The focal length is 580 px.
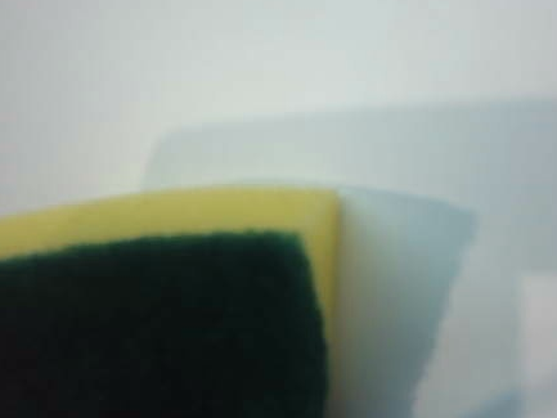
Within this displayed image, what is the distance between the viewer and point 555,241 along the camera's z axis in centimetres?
7.3

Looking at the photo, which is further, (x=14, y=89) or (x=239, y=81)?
(x=14, y=89)

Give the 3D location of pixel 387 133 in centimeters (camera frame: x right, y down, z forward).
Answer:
(1.6, -1.1, 8.6)

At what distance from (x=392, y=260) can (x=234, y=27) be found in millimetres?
48

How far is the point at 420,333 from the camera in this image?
0.084 m

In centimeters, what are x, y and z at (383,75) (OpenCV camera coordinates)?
(1.6, -2.0, 8.6)

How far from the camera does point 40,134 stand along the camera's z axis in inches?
4.95

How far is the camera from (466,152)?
79 millimetres

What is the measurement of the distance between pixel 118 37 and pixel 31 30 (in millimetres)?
26

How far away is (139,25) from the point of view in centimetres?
11.1

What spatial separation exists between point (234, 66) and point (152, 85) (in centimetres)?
1.8

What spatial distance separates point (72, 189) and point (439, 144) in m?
0.075

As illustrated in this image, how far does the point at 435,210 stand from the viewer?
8.2 centimetres

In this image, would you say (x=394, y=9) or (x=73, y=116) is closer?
(x=394, y=9)

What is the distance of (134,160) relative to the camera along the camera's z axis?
111 millimetres

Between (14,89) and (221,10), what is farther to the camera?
(14,89)

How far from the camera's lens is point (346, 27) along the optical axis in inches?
3.53
